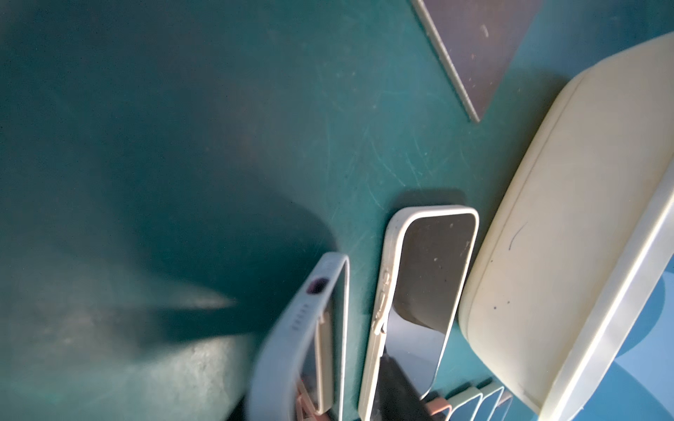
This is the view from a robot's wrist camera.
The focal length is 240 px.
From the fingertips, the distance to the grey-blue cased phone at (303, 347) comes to 3.5 centimeters.
